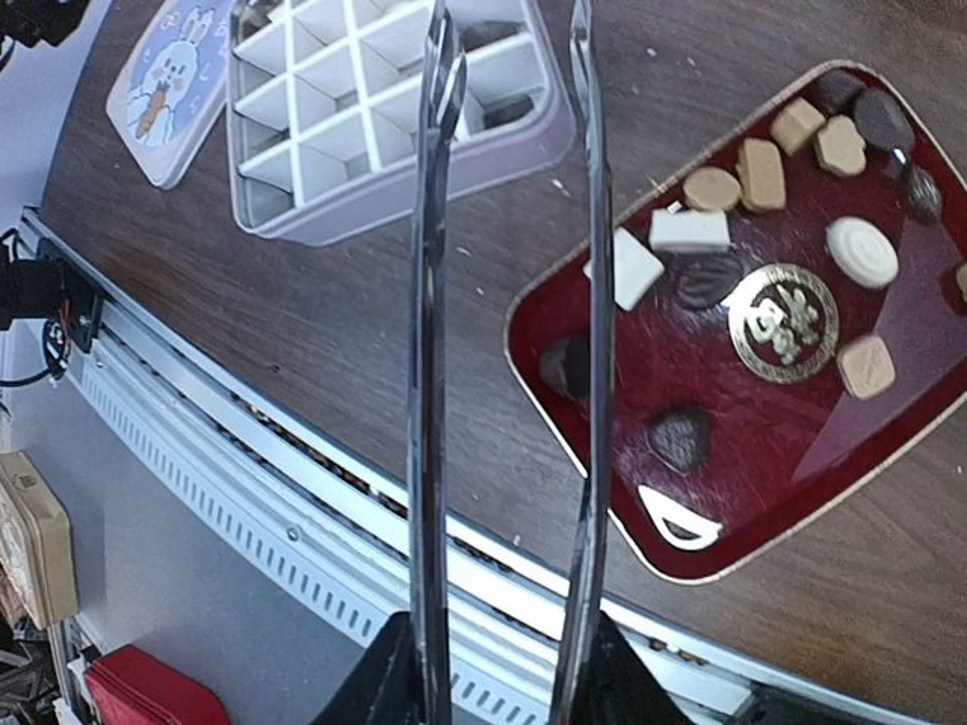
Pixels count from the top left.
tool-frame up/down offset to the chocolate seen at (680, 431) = down by 3.1 cm
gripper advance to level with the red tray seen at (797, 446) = 11.8 cm
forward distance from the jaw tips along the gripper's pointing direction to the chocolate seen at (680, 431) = 12.5 cm
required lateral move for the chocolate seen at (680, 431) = right
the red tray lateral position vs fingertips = right by 14.6 cm
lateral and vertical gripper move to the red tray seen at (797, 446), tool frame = right by 14.6 cm and down by 3.8 cm
